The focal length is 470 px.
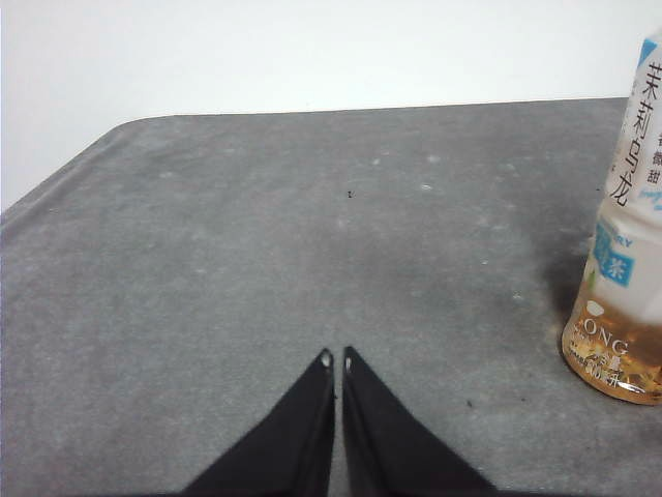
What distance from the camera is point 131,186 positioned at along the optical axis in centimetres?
50.9

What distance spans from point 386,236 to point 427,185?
10.4 centimetres

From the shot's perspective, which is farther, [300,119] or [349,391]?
[300,119]

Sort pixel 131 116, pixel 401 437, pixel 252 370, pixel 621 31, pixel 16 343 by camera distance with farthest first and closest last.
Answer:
pixel 131 116, pixel 621 31, pixel 16 343, pixel 252 370, pixel 401 437

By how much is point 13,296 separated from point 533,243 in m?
0.402

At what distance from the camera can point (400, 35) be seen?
62.3 centimetres

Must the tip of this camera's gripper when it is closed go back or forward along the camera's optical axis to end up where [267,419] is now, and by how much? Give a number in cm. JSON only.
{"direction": "back", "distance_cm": 3.7}

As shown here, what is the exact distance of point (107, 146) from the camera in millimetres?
625

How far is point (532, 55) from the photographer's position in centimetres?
63.3

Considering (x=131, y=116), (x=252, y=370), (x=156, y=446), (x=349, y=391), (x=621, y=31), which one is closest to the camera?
(x=349, y=391)

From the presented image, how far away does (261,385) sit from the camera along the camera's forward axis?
270 millimetres

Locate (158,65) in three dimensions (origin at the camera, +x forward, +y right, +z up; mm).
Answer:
(654, -249, 254)

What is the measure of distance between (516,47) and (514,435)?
55.5cm

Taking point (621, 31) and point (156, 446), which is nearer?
point (156, 446)

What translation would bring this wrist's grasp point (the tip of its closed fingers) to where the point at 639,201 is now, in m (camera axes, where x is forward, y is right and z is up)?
(0.075, 0.125, 0.050)

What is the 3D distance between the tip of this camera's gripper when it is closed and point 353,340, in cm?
17.6

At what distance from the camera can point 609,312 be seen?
0.753 ft

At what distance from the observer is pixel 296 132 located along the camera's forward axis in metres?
0.633

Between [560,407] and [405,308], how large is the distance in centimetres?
10.9

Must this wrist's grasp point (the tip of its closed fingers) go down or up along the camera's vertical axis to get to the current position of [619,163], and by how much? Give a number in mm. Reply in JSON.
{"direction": "up", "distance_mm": 67}

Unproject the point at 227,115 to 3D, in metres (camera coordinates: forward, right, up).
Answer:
(0.706, -0.167, 0.201)

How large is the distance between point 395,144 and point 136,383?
40.9cm

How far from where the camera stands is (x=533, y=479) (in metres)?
0.215

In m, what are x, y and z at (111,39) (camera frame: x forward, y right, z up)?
(0.637, -0.307, 0.282)

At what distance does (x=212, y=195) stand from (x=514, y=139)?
0.356 meters

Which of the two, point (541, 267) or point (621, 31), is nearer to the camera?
point (541, 267)

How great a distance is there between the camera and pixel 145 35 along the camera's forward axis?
0.633 meters
